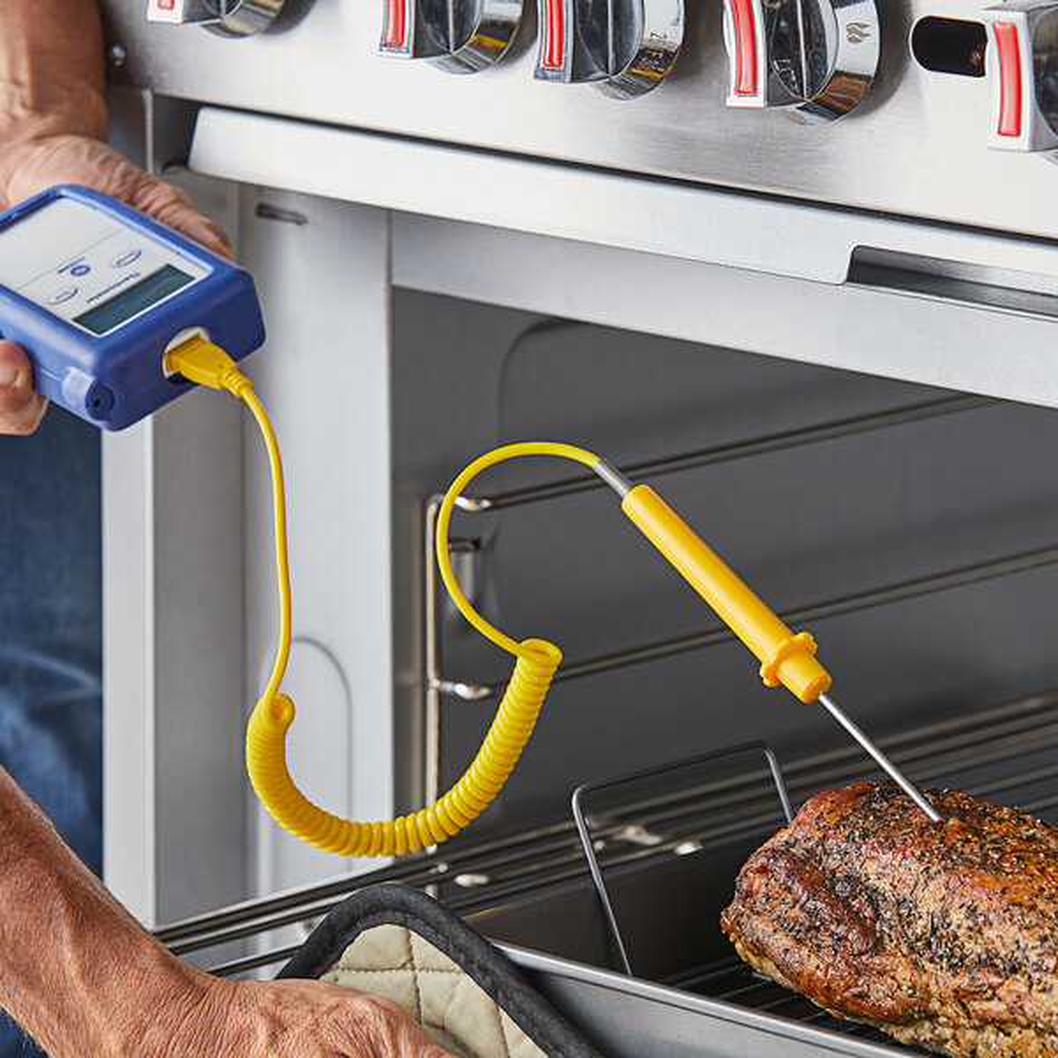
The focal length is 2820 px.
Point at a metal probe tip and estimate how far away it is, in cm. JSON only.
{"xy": [880, 759], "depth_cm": 103.0}
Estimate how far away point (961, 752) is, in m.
1.349
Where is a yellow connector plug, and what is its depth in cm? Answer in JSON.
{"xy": [207, 365], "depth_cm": 108.0}
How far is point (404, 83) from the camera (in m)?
1.073
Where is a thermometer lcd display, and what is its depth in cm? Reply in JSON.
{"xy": [134, 300], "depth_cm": 107.9}
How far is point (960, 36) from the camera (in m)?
0.909
